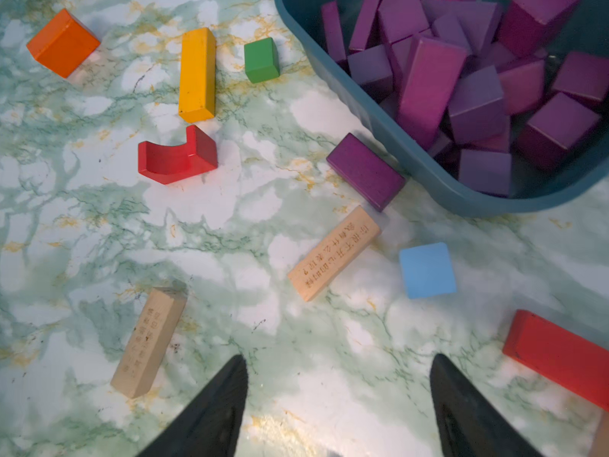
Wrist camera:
<question>If a box is put right beside the tan printed block near column 333, row 253 on its right-hand side in the picture, is it horizontally closer to the yellow bar near column 196, row 75 than the tan printed block near column 333, row 253 is?</question>
<answer>no</answer>
<question>If the red arch were nudged slightly rightward in the image, would it get farther sideways from the light-blue square?</question>
<answer>no</answer>
<question>Camera's-eye view: which sideways move, left or right, would risk hitting the red arch?</question>
<answer>left</answer>
<question>Pulling a blind down over this picture from the top, which disappears first: the tan printed block near column 333, row 253 or the orange block near column 62, row 43?</question>
<answer>the orange block</answer>
<question>If a robot asked for the leftmost of the red bar near column 569, row 362 and the light-blue square picked the red bar near column 569, row 362, did it make a mistake?</question>
<answer>yes</answer>
<question>A lid slides in horizontally and hides the tan printed block near column 333, row 253 only after hiding the red bar near column 569, row 362. From which side of the image does it enter: left or right?</question>
<answer>right</answer>
